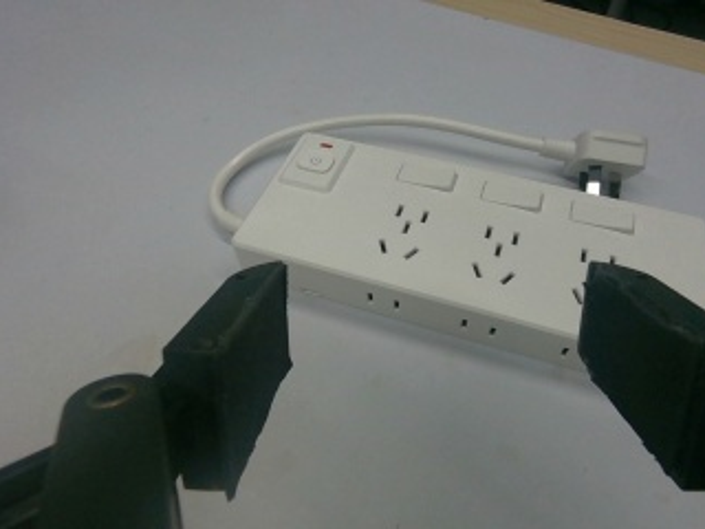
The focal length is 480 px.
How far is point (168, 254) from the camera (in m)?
0.250
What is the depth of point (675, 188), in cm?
27.6
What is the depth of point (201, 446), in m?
0.069
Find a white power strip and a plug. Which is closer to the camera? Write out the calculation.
White power strip: at (452, 247), depth ~ 21.9 cm
Plug: at (606, 159), depth ~ 24.6 cm
Depths: 21.9 < 24.6
Closer: white power strip
